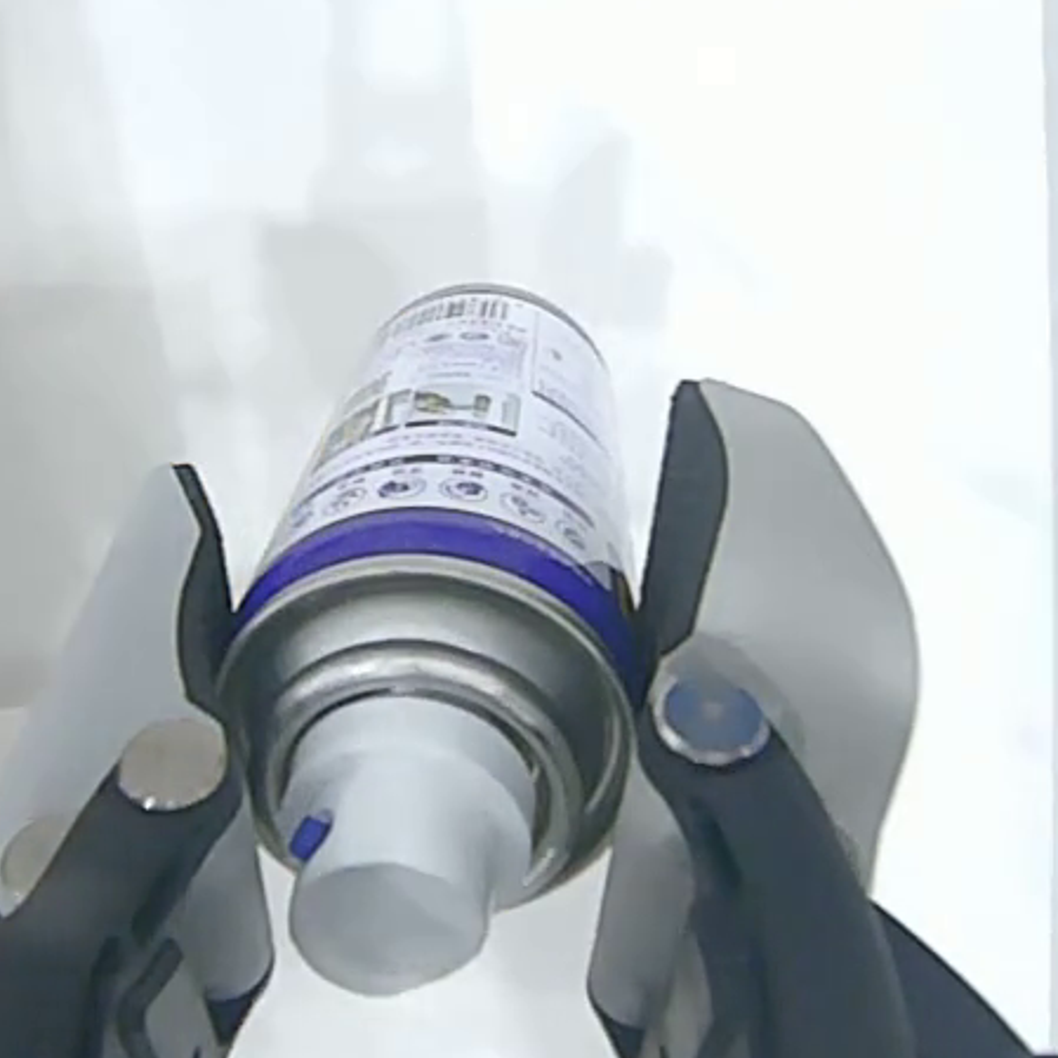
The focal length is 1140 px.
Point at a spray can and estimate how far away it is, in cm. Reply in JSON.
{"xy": [430, 670], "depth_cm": 9.7}
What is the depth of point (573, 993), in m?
0.342
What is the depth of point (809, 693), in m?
0.093
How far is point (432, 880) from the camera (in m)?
0.088
